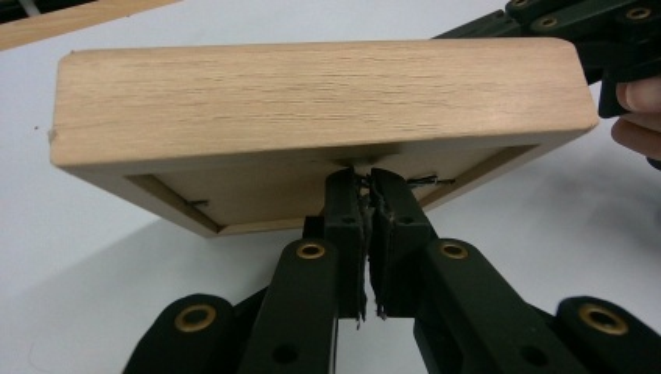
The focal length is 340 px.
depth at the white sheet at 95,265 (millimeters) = 168
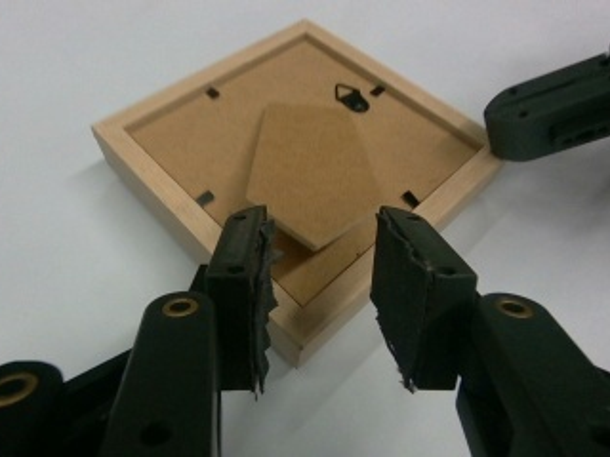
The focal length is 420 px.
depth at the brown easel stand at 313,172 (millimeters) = 151
